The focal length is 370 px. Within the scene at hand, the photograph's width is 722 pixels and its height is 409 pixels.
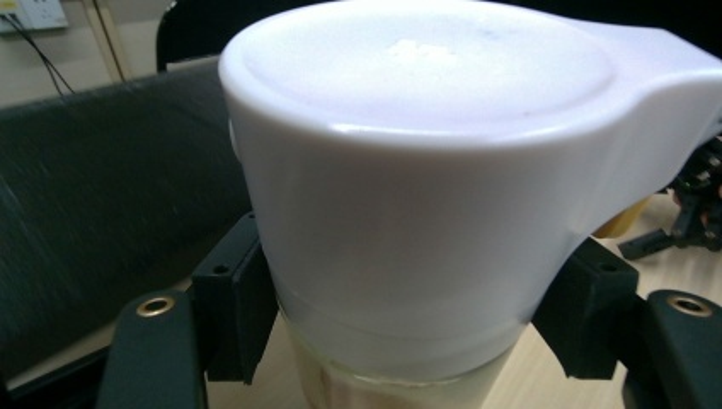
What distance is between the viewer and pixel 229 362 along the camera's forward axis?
7.3 centimetres

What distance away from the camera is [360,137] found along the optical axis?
0.043 metres

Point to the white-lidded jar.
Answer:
(416, 186)

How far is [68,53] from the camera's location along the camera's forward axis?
162.7 cm

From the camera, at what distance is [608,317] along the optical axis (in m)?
0.070

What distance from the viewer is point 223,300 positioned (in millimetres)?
69
